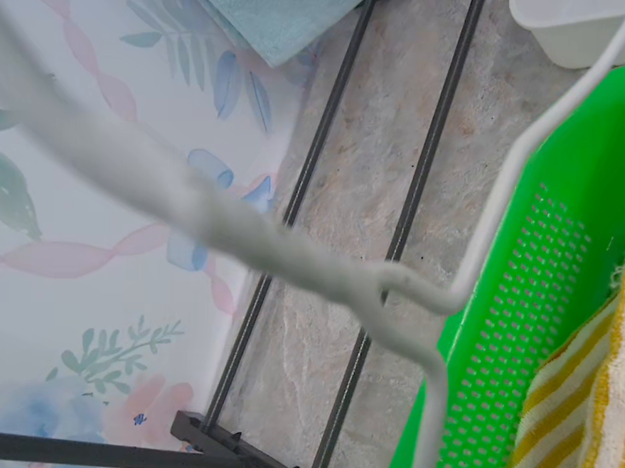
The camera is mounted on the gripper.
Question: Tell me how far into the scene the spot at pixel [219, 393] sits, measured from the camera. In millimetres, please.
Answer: 555 mm

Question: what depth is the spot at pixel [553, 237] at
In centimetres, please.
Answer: 28.4 cm

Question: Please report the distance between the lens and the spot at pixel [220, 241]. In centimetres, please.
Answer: 4.7 cm

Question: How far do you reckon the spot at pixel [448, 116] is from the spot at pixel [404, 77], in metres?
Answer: 0.105 m

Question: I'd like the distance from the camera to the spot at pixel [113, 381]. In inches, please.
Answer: 22.3 in

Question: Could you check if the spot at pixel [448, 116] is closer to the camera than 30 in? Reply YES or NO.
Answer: YES

